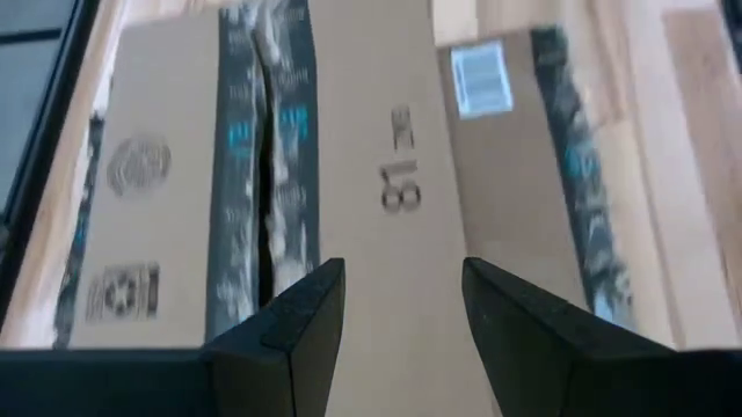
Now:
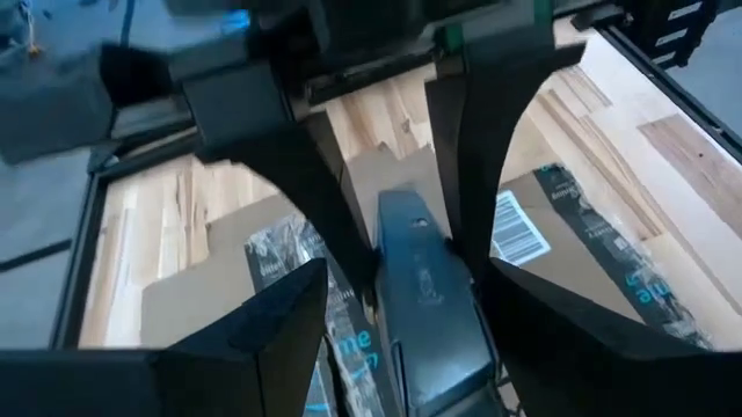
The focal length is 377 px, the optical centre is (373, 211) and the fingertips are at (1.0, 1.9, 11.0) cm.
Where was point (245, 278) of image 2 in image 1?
[215, 42]
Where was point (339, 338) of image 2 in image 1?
[281, 106]
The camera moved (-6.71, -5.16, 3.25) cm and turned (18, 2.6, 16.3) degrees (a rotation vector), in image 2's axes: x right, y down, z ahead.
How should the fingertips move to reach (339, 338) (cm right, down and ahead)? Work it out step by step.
Match in image 1: (281, 106)
Lens distortion: small
Corrected for the turn = (281, 106) rotated by (-18, -2.6, -16.3) degrees = (256, 257)
Disparity in x = 256 - 339 = -83 px
Pixels from centre = 256 - 373 = -117 px
Depth = (focal length * move right - pixels from centre * move ahead) / disparity = (377 * (-6.71) - (-117) * 3.25) / (-83) = (-2529.67 - (-380.25)) / (-83) = -2149.42 / (-83) = 25.9 cm
Right of the camera = (x - centre x) * depth / focal length = (339 - 373) * 25.9 / 377 = -2.3 cm
Down from the camera = (y - centre y) * depth / focal length = (338 - 211) * 25.9 / 377 = 8.7 cm
Offset = (right, down, depth) - fingertips = (-2.3, 8.7, 25.9) - (1.0, 1.9, 11.0) = (-3.3, 6.8, 14.9) cm
Would the fingertips close on that exact spot? no
